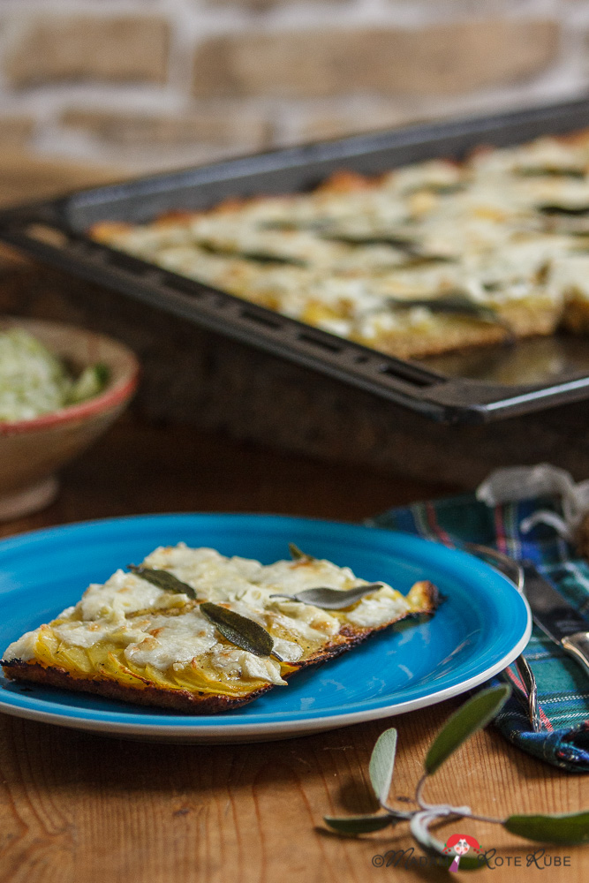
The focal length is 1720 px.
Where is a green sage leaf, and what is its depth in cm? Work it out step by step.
Pixel: (331, 596)
Edge pixels: (270, 597), (381, 587)
Span in pixels = √((381 - 270)² + (597 - 587)²) = 111 px
Real span ≈ 4.7 cm
Depth = focal length · real span / span in pixels = 1720 · 4.7 / 111 = 72.8 cm
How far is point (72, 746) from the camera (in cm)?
69.6
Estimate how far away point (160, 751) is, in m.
0.690
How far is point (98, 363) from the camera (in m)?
1.010
